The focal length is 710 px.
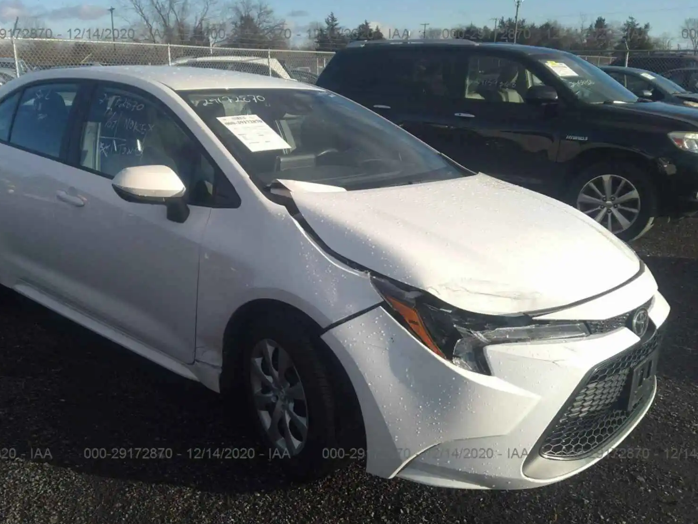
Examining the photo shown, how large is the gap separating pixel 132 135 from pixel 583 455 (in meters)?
2.52

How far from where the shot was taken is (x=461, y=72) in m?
7.37

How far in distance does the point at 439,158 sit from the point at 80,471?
2456mm

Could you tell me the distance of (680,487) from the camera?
2993mm

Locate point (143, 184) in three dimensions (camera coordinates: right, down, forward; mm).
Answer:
(-857, -322, 2929)

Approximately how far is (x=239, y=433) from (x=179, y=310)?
638 millimetres

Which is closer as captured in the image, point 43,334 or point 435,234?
point 435,234

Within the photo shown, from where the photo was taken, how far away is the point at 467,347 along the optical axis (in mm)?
2379

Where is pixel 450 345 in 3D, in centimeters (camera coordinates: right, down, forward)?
(34, 28, 236)

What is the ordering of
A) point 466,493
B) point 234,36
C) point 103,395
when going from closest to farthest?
point 466,493, point 103,395, point 234,36

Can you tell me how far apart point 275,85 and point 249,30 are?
30047 millimetres

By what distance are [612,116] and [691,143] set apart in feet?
2.34

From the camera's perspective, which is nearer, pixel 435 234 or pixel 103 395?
pixel 435 234

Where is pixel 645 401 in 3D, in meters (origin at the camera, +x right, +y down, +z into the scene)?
(1.22, 0.57, 2.97)

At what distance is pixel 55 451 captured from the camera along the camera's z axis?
3.01m

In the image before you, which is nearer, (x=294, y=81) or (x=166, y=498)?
(x=166, y=498)

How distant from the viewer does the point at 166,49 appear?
50.6ft

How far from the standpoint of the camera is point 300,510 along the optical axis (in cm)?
272

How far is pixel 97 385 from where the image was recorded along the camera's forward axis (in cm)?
364

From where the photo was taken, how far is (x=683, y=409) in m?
3.64

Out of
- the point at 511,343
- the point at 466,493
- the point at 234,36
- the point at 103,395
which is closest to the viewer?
the point at 511,343

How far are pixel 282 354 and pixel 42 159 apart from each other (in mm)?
2052

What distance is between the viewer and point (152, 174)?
9.70ft
